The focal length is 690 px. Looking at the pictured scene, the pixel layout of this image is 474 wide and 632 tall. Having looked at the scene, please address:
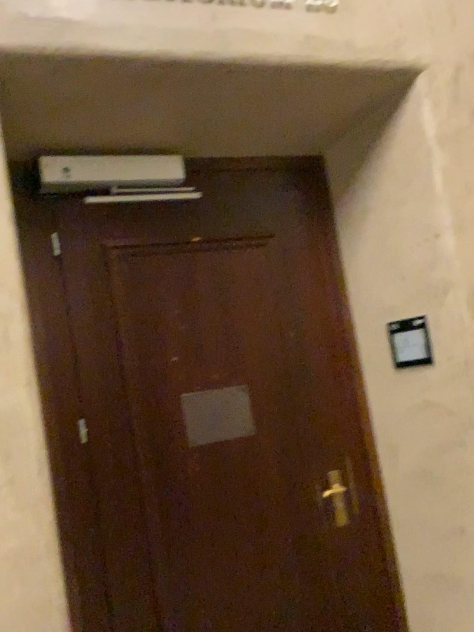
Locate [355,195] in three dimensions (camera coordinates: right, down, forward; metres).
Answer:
(0.54, -0.55, 3.15)

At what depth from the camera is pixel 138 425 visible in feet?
8.97

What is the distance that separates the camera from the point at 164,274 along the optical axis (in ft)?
9.44

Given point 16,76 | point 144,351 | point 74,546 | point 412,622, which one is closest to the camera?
point 16,76

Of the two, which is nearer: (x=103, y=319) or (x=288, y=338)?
(x=103, y=319)

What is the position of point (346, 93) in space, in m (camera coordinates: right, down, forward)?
(0.44, -0.90, 2.84)

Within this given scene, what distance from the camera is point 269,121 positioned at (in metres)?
2.90

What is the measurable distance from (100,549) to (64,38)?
184 centimetres

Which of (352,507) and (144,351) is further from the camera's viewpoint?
(352,507)

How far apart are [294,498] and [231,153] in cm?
154

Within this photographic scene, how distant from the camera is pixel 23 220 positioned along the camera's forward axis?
8.90 feet

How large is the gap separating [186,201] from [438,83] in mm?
1135

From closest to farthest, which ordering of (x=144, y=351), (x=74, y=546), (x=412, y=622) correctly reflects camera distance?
(x=74, y=546) → (x=144, y=351) → (x=412, y=622)

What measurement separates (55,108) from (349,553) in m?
2.21

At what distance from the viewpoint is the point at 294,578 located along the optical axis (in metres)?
2.91

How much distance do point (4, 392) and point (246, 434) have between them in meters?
1.21

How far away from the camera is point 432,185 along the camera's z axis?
2.81 m

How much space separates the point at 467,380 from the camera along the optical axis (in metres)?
2.78

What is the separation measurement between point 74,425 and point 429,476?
4.93ft

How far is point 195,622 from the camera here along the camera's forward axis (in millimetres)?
2708

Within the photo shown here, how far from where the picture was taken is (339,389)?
315 cm

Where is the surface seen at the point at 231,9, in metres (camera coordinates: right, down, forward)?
(-0.02, -1.10, 2.50)

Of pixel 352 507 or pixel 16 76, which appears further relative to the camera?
pixel 352 507
